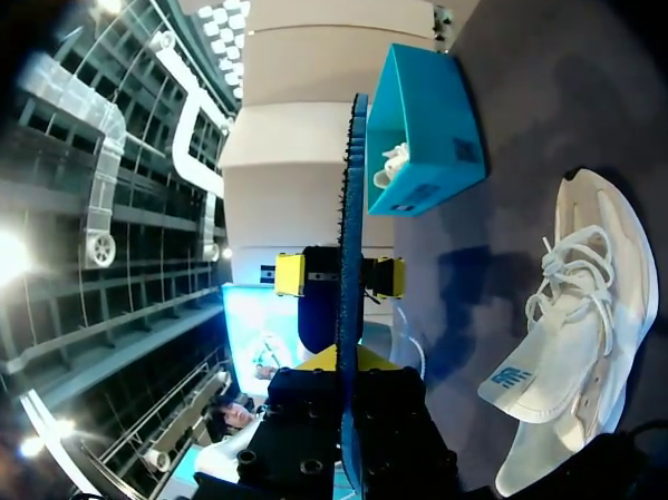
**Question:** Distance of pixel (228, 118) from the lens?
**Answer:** 5.789 metres from the camera.

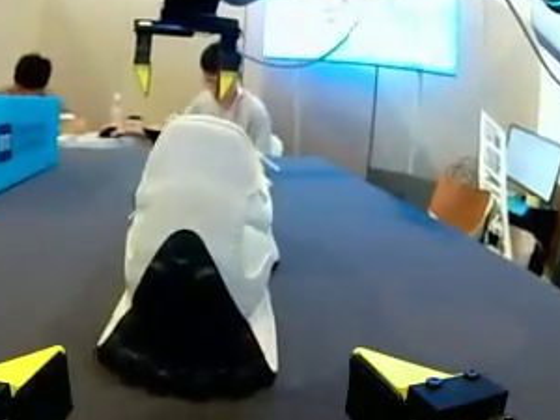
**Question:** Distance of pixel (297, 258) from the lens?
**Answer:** 0.363 metres from the camera.

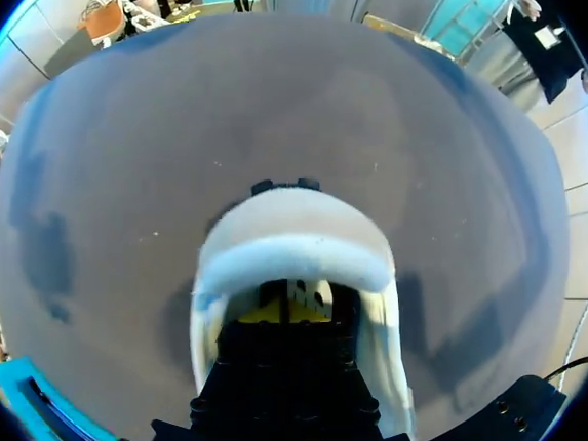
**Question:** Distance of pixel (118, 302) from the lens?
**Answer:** 0.139 metres from the camera.

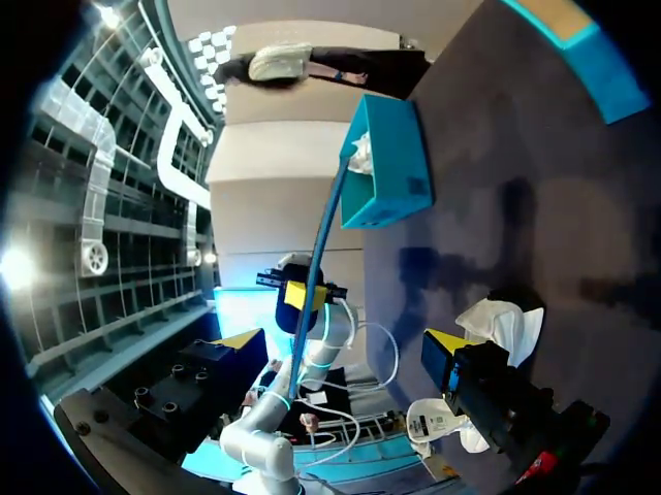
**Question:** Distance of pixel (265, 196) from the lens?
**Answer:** 1.687 metres from the camera.

